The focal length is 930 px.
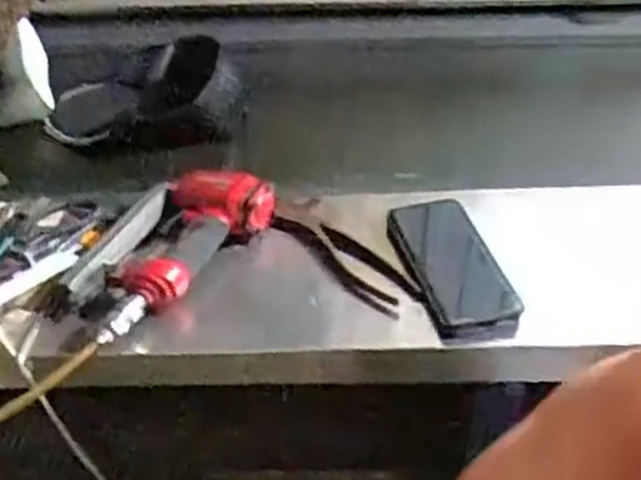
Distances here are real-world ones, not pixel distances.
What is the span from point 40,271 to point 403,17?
2.098 feet

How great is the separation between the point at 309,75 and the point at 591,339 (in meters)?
0.525

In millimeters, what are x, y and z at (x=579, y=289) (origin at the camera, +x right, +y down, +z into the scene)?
(255, 49, 925)

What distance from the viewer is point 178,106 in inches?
46.10

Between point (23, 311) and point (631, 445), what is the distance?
0.624 m

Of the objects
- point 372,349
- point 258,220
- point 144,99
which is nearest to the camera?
point 372,349

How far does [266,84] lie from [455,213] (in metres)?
0.379

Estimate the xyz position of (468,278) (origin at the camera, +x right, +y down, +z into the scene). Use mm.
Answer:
(143, 37, 903)

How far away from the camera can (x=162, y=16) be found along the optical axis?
1.240 meters

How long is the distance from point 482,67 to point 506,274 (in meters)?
0.405

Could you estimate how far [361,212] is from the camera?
97.0cm

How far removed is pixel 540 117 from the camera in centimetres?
121.8

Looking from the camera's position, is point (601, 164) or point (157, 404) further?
point (601, 164)

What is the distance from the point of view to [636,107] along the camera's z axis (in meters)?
1.201

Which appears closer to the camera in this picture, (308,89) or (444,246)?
(444,246)

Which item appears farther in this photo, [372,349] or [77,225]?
[77,225]

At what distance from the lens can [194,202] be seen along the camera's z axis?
3.089ft

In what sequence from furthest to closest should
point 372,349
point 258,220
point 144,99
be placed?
1. point 144,99
2. point 258,220
3. point 372,349

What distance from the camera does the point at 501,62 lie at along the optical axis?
4.068ft

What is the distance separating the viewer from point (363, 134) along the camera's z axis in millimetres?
1232

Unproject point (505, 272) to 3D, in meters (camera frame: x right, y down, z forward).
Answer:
(0.184, 0.032, 0.936)

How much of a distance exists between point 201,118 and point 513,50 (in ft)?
1.393

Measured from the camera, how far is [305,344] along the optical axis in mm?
857
